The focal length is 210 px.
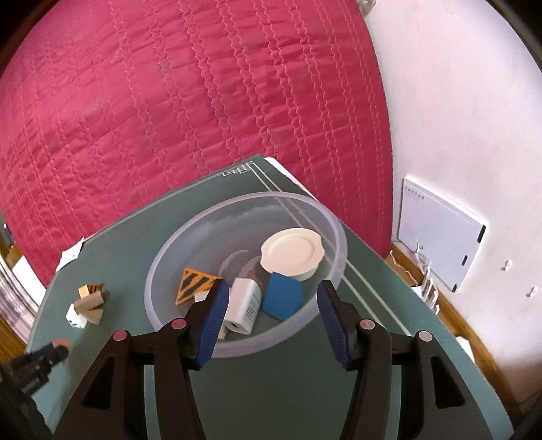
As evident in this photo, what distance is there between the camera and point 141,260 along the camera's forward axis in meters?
0.312

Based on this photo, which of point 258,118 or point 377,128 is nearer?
point 258,118

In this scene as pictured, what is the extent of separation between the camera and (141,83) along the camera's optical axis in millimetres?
379

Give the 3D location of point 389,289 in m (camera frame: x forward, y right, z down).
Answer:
(0.165, 0.109, 0.056)

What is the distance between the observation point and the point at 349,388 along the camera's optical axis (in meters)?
0.110

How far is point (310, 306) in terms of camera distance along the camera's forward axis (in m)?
0.141

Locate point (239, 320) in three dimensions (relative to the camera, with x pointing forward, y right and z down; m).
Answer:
(0.152, -0.026, 0.072)

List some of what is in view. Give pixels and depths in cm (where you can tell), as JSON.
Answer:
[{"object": "white round lid", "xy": [292, 253], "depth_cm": 20.7}, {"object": "orange striped wedge", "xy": [194, 284], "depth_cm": 19.7}, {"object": "clear plastic bowl", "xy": [237, 217]}, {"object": "blue block", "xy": [282, 295], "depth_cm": 17.2}, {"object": "white wall box", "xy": [440, 234], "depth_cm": 58.2}]

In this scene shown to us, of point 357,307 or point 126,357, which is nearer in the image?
point 126,357

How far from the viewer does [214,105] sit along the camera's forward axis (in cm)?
47.7

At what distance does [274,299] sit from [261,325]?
27 mm

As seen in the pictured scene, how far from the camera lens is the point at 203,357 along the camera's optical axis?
66mm

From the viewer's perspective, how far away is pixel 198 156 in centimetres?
53.6

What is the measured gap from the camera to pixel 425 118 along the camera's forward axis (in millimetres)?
475

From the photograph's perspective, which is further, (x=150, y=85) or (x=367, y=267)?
(x=150, y=85)

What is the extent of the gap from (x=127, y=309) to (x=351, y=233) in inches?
12.45

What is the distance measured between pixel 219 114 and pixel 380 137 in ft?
1.857

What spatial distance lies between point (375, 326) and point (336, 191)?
0.672 meters
